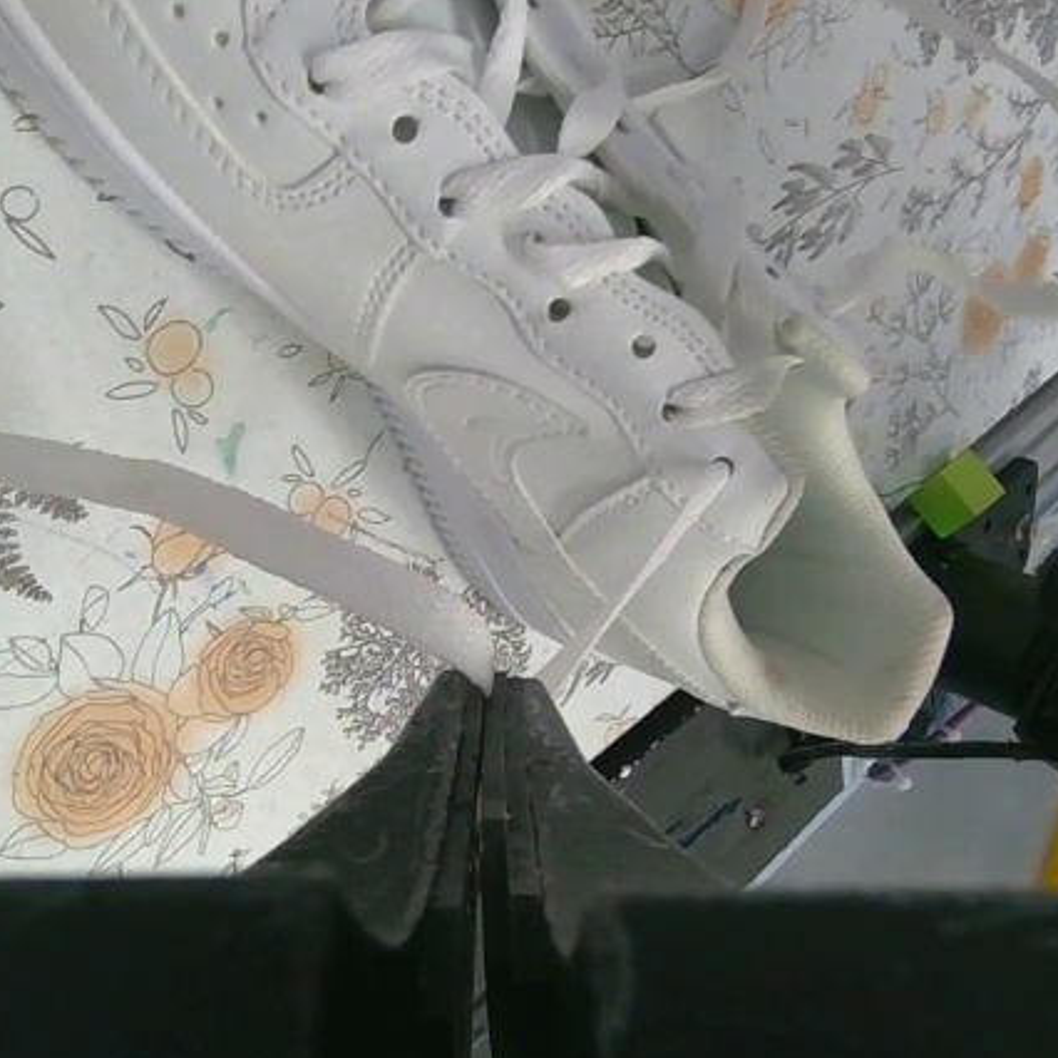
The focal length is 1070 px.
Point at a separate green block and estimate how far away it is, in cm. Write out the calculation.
Position in the image: (964, 490)
Edge pixels: (926, 520), (987, 469)
Span in pixels = √((987 − 926)² + (520 − 469)²) = 80 px
Physical span ≈ 3.7 cm
Depth = focal length × physical span ÷ span in pixels = 1070 × 3.7 ÷ 80 = 49.5 cm
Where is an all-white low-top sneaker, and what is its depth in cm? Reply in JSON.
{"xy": [276, 95], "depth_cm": 17.5}
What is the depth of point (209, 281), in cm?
23.0
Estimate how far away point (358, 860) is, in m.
0.08
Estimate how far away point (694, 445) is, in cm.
19.8
